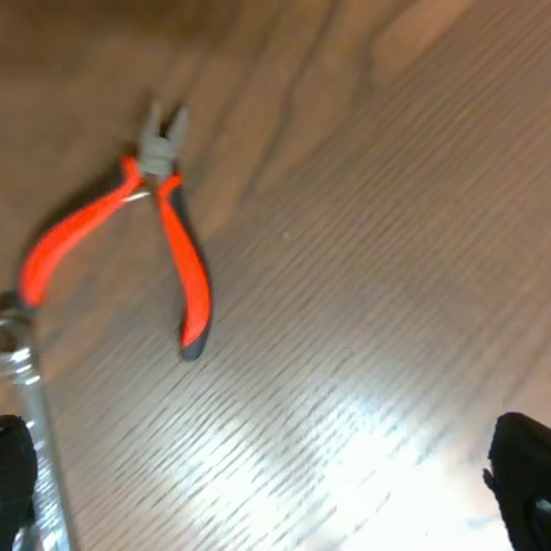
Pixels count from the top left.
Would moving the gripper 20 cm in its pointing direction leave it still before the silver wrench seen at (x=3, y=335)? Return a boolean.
False
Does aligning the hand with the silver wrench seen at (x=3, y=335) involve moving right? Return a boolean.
False
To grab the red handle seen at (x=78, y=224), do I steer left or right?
Left.
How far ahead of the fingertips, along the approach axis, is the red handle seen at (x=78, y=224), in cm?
12.5 cm.
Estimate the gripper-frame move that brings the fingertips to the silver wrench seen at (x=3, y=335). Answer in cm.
11.2 cm to the left, 4.6 cm down, 11.7 cm forward.
